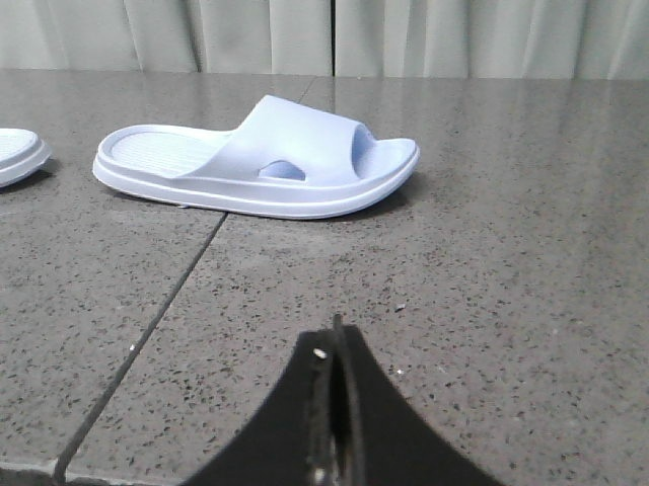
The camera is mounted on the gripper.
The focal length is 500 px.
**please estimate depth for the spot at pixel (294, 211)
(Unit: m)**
0.327 meters

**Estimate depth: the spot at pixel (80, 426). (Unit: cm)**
19.0 centimeters

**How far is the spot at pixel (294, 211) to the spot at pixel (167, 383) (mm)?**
149 millimeters

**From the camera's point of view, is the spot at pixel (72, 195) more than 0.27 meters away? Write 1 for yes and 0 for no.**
1

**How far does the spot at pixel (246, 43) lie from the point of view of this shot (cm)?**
72.0 centimeters

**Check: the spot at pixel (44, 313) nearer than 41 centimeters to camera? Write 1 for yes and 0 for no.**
1

